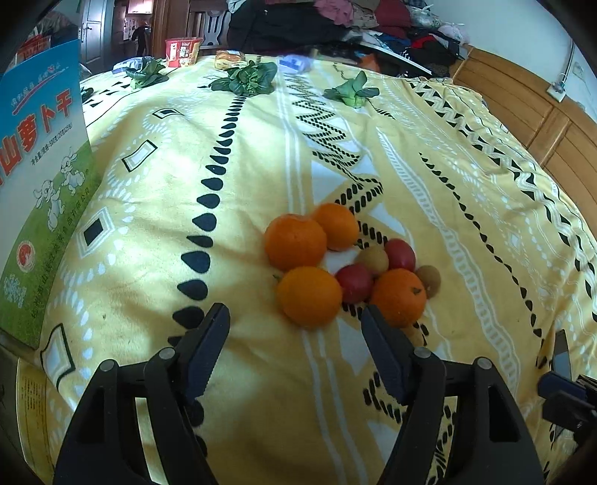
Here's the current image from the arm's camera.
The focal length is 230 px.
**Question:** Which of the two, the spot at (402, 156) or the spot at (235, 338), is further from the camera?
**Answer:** the spot at (402, 156)

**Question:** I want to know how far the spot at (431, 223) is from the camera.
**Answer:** roughly 20.7 cm

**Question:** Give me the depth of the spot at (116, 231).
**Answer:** roughly 11.9 cm

